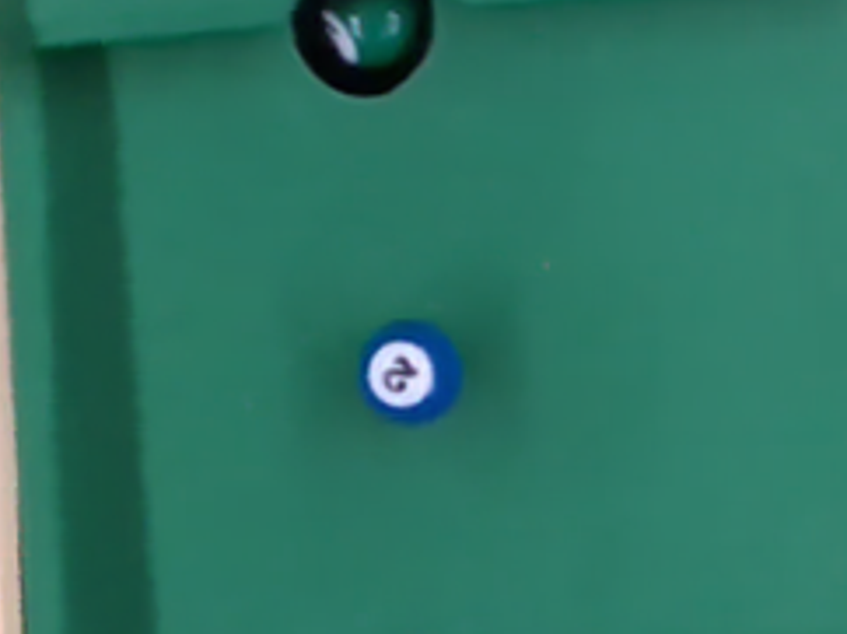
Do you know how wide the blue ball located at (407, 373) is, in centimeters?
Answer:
~2.3 centimeters.
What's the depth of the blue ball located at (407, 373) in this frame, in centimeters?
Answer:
~36.4 centimeters.
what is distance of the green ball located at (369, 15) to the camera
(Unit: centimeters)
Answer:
~36.8 centimeters.
